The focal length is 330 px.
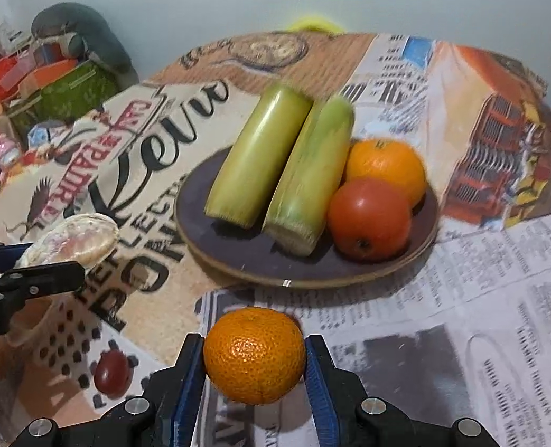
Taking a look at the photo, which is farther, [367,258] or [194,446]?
[367,258]

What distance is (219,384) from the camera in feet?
0.32

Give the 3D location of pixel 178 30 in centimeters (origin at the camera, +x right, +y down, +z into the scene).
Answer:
(-40.0, -86.9, 121.9)

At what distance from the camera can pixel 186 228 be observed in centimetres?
21.0

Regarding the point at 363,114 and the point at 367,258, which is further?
the point at 363,114

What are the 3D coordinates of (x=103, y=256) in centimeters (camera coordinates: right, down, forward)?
(-10.7, 1.8, 18.3)

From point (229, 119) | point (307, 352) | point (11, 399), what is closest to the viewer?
point (307, 352)

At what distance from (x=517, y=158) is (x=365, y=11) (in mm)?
1052

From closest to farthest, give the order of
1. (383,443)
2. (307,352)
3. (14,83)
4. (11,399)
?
(383,443) < (307,352) < (11,399) < (14,83)

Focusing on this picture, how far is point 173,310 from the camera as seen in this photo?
19.2cm

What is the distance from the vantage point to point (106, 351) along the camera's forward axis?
0.564ft

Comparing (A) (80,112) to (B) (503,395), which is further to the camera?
(A) (80,112)

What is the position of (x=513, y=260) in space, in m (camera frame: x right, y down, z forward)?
(0.163, 0.019, 0.178)

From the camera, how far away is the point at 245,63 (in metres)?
0.46

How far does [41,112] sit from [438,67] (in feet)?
4.87

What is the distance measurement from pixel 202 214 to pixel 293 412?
14.8cm

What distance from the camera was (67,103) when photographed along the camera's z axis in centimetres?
116.8

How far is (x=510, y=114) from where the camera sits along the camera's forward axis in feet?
1.00

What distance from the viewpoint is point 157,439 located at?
2.36 inches

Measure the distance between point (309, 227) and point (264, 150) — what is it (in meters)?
0.06

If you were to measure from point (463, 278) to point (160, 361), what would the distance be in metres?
0.19

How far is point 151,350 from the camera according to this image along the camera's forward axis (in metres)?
0.17

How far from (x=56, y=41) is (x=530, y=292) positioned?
1767 millimetres
